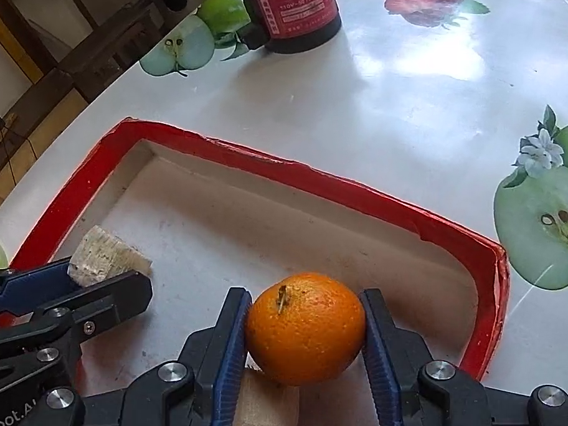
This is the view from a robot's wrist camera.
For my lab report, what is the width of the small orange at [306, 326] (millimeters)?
32 mm
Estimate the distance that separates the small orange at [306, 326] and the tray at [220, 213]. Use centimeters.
9.5 cm
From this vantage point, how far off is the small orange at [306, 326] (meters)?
0.094 m
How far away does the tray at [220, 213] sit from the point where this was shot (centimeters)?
17.6 cm
